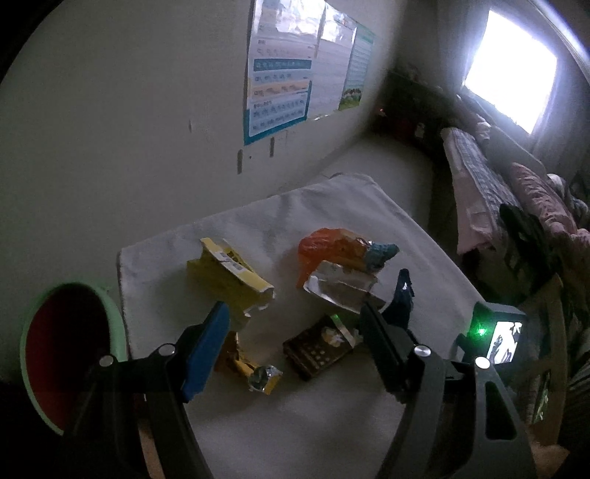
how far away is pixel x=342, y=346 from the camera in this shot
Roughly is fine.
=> 233 mm.
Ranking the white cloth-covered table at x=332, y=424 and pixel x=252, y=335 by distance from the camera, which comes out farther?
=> Pixel x=252, y=335.
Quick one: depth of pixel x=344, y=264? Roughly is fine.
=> 289 mm.
